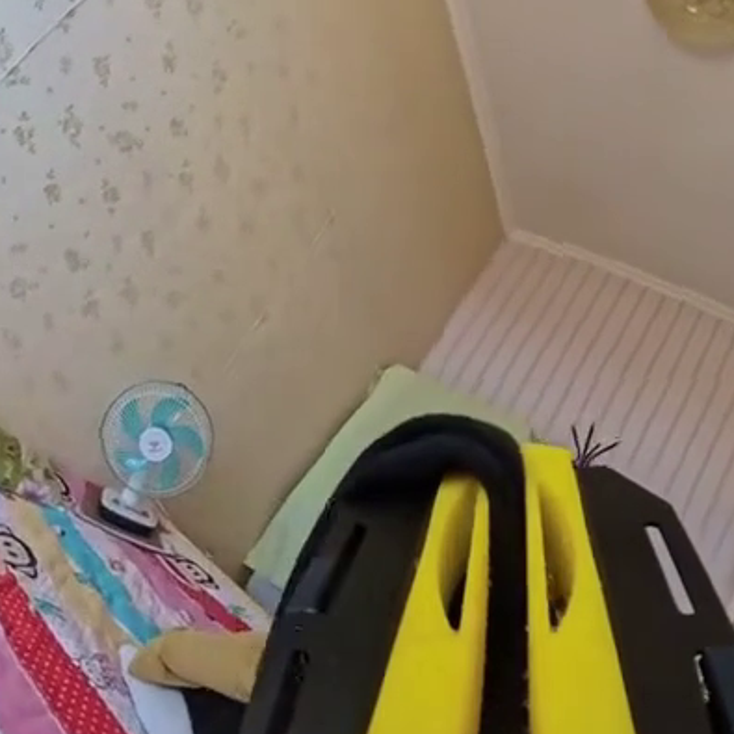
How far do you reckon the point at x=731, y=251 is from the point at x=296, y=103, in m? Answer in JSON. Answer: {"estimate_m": 2.23}
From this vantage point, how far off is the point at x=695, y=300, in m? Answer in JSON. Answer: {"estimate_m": 2.76}
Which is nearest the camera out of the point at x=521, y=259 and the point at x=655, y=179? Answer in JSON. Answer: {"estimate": "point at x=655, y=179"}
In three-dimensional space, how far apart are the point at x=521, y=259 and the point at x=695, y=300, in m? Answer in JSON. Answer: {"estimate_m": 1.16}
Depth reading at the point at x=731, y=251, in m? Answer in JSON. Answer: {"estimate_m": 2.31}
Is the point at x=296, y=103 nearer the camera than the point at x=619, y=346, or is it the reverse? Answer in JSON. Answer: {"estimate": "point at x=296, y=103"}
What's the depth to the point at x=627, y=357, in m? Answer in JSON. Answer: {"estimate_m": 2.74}
